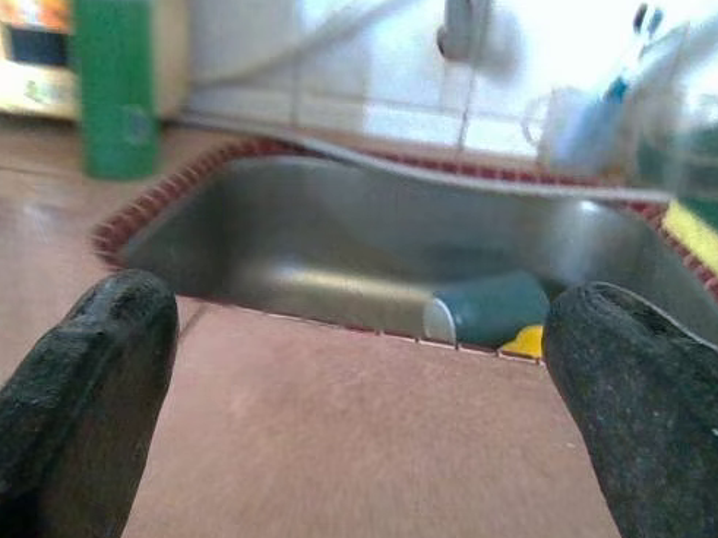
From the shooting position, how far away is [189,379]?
0.251 m

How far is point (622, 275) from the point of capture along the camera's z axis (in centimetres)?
56.3

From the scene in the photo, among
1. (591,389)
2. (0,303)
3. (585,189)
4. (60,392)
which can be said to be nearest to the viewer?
(60,392)

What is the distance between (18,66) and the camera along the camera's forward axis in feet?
1.629

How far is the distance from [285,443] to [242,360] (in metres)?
0.056

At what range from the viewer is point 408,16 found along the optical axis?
619 millimetres

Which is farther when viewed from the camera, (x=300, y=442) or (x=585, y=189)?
(x=585, y=189)

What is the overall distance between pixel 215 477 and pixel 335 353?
9.3 cm

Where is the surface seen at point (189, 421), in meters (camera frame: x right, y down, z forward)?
(-0.068, 0.061, 0.228)

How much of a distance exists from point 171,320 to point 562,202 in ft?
1.779

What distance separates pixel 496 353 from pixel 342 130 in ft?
1.426

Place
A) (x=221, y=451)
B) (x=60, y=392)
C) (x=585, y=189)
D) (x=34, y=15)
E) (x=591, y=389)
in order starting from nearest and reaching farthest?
(x=60, y=392) → (x=591, y=389) → (x=221, y=451) → (x=34, y=15) → (x=585, y=189)

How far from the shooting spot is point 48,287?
0.984 feet

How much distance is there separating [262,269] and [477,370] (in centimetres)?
37.3

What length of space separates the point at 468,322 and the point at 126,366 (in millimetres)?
468

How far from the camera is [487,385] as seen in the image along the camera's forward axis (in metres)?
0.275

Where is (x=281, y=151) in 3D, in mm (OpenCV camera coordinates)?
(-82, -122, 604)

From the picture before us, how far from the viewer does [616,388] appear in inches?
3.31

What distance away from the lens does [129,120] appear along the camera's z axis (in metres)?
0.433

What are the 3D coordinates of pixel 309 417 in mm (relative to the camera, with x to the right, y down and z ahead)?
(-21, 61, 240)

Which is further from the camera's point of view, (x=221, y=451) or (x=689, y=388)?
(x=221, y=451)

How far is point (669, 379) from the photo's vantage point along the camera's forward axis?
0.075 metres

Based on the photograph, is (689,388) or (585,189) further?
(585,189)
